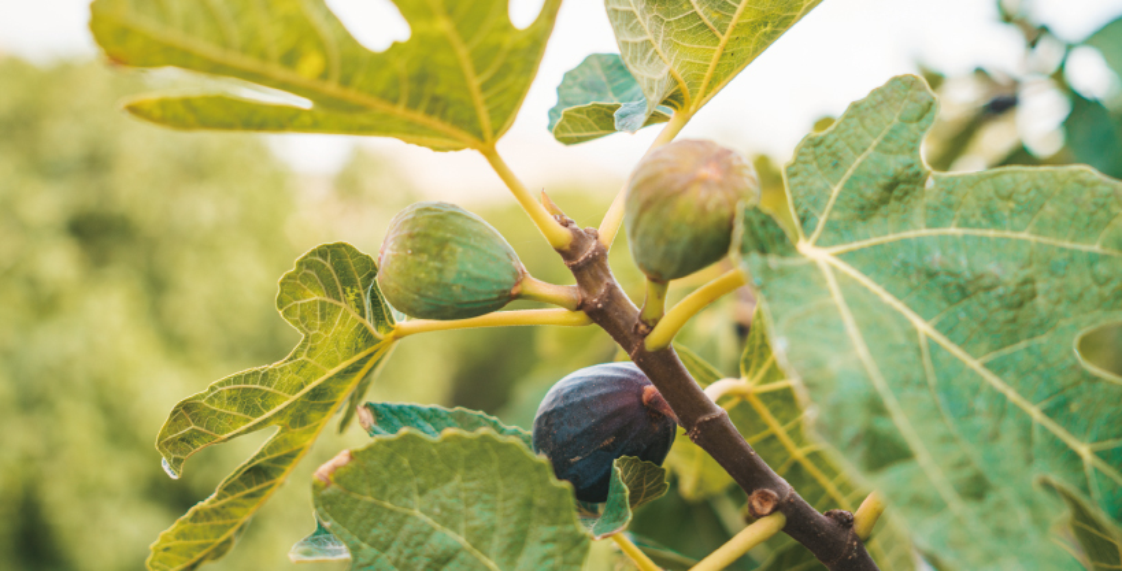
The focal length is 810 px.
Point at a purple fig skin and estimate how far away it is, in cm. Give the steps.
Location: (602, 425)
Endpoints: (545, 456), (661, 395)
Apparent span = sqrt((661 - 545)^2 + (456 - 395)^2) = 131 px
True span ≈ 4.7 cm
Depth = focal length * true span / apparent span = 810 * 4.7 / 131 = 29.1 cm
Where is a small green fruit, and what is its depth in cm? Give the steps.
Location: (685, 207)
Endpoints: (643, 271), (725, 148)
Apparent span = sqrt((725 - 643)^2 + (271 - 148)^2) = 148 px
True span ≈ 4.1 cm
Depth = focal length * true span / apparent span = 810 * 4.1 / 148 = 22.4 cm
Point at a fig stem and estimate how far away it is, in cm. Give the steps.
Location: (493, 321)
Endpoints: (393, 327), (587, 315)
Apparent span = sqrt((587 - 393)^2 + (327 - 315)^2) = 194 px
True span ≈ 6.5 cm
Depth = focal length * true span / apparent span = 810 * 6.5 / 194 = 27.1 cm
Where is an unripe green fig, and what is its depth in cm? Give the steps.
Location: (445, 263)
Endpoints: (381, 249), (521, 280)
Apparent span = sqrt((521 - 381)^2 + (280 - 249)^2) = 143 px
True span ≈ 4.6 cm
Depth = focal length * true span / apparent span = 810 * 4.6 / 143 = 26.1 cm
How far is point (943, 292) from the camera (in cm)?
22.6
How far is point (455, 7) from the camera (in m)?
0.208
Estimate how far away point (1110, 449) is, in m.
0.205
